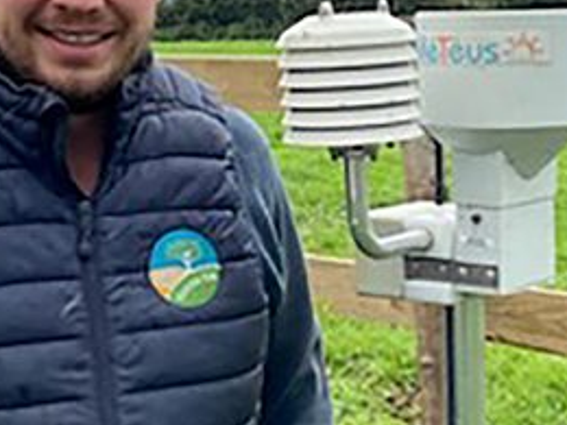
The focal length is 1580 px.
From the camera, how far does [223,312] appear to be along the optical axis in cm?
146

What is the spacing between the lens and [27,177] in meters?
1.37

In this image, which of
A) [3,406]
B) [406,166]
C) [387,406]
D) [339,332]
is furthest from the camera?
[339,332]

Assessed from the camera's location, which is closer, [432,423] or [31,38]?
[31,38]

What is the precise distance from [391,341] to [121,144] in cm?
374

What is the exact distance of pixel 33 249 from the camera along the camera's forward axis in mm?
1360

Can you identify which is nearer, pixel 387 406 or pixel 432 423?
pixel 432 423

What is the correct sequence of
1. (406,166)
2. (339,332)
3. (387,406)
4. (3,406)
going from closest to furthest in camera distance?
(3,406), (406,166), (387,406), (339,332)

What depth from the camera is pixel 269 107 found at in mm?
3389

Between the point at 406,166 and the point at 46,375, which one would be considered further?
the point at 406,166

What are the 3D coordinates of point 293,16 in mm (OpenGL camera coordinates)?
(133, 2665, -21465)

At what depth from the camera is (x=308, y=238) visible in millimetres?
6818

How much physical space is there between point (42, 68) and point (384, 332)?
3.96m

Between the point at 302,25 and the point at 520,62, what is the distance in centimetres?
26

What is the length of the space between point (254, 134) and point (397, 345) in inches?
139

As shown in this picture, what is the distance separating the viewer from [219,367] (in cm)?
145

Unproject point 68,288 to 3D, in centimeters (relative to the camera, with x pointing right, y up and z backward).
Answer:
(-19, -7, -137)

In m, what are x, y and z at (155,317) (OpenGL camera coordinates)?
(-0.11, -0.09, -1.40)

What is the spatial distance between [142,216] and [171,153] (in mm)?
73

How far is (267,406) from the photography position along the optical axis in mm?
1638

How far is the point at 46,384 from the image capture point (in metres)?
1.35

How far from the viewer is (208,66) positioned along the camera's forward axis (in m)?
3.58

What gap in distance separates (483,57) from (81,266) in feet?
1.90
